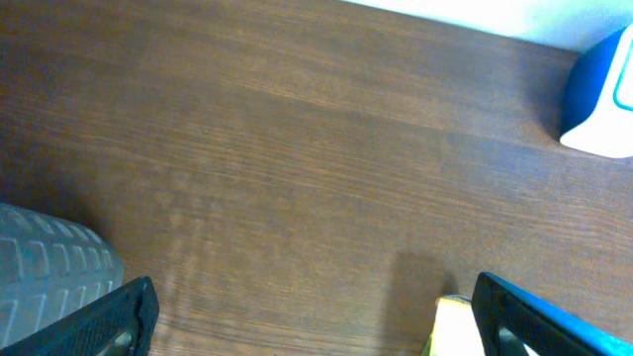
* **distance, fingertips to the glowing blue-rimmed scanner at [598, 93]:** 41 centimetres
